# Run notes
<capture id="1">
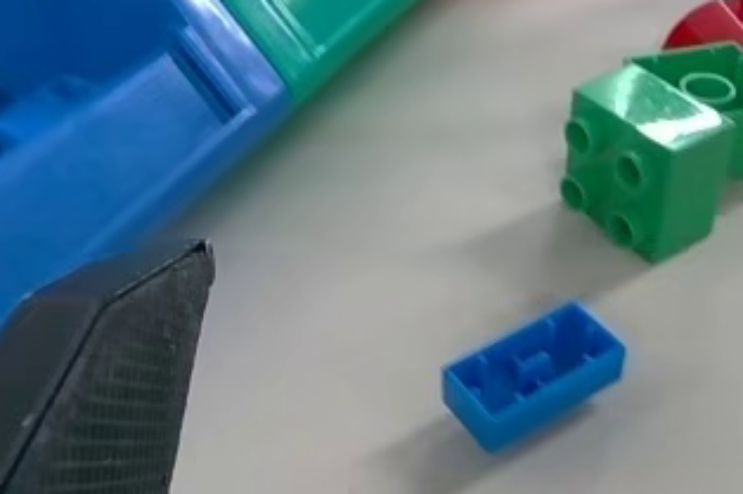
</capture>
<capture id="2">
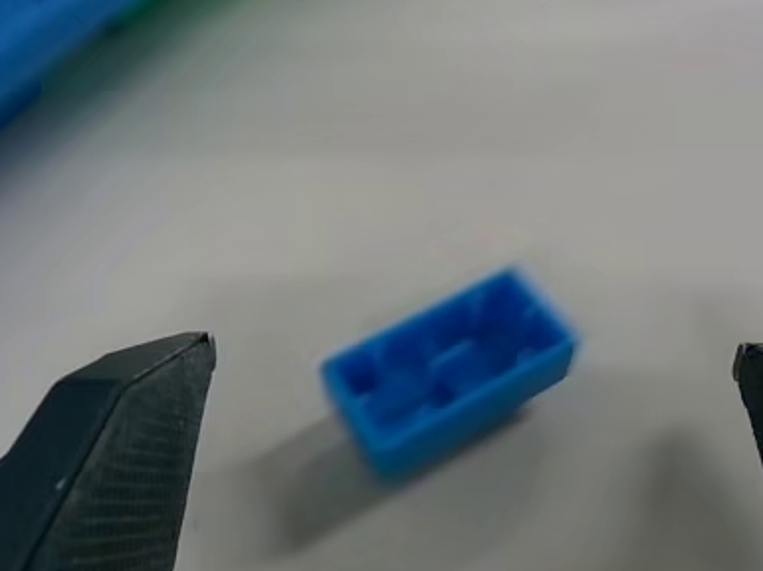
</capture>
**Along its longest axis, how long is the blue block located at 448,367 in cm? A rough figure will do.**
3 centimetres

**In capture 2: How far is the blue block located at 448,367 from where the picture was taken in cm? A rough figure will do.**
11 centimetres

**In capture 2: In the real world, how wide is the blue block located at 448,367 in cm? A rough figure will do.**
2 centimetres

